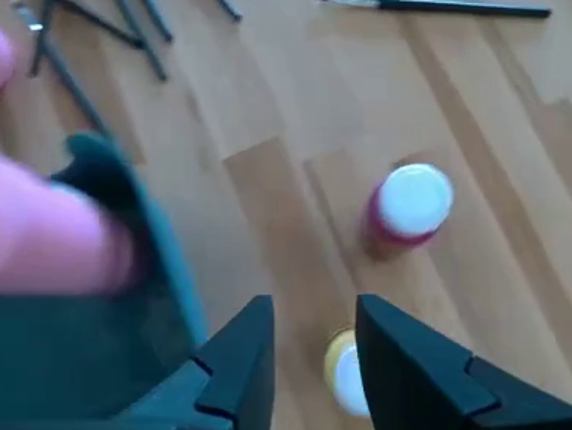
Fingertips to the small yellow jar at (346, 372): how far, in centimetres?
8.6 centimetres

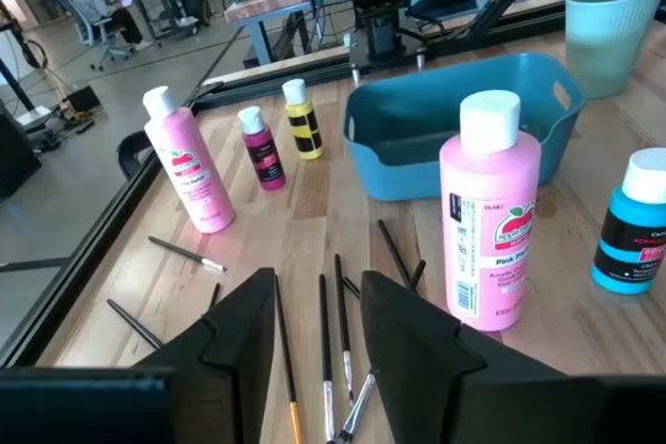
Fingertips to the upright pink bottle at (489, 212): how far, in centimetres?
14.7 centimetres

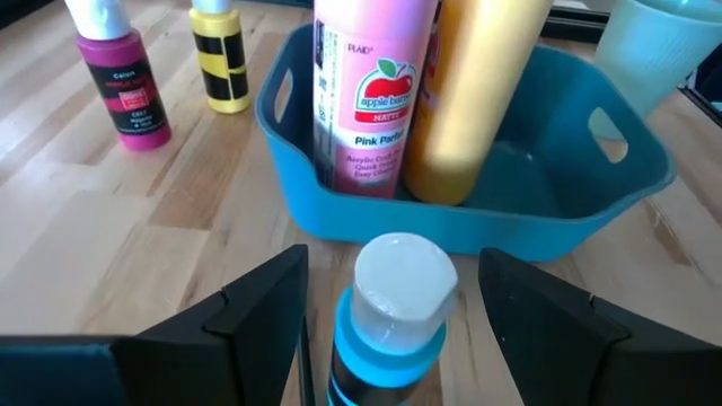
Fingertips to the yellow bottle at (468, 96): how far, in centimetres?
11.7 centimetres

